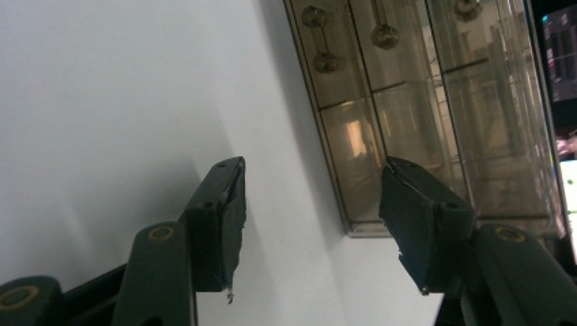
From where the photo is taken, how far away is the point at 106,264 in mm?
86

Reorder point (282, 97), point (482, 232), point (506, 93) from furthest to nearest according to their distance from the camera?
point (282, 97) → point (506, 93) → point (482, 232)

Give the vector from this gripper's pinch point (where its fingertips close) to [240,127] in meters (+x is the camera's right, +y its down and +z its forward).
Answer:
(-0.030, -0.022, 0.020)

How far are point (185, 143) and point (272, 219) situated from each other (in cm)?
5.6

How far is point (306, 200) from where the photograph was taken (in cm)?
16.4

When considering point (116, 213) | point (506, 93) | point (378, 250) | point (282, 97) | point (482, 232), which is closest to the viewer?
point (482, 232)

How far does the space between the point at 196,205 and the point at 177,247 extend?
11mm

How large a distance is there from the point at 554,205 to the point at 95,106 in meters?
0.17

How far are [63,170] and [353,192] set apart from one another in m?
0.14

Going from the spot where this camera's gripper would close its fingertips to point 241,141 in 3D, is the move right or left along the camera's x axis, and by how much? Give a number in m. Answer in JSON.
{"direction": "left", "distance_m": 0.030}

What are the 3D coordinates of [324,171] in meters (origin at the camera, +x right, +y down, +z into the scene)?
(0.022, 0.006, 0.180)

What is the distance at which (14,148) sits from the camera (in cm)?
7.3

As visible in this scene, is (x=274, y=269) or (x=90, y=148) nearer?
(x=90, y=148)

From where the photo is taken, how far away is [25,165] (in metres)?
0.07

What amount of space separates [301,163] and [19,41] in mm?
121

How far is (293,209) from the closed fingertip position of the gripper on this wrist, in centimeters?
4.6

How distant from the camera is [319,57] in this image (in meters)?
0.17

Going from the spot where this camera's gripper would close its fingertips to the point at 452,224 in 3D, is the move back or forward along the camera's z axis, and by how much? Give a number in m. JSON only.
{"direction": "back", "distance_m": 0.043}

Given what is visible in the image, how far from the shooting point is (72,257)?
0.08 meters

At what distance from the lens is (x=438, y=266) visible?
0.07 metres

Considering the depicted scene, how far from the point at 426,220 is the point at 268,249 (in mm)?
81

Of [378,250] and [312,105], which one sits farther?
[378,250]

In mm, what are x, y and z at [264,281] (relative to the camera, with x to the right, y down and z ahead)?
(-11, 54, 133)

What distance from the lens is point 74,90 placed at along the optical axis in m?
0.08

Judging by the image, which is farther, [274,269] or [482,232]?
[274,269]

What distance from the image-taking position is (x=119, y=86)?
94mm

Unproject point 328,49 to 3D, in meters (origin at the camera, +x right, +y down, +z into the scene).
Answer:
(0.022, -0.062, 0.161)
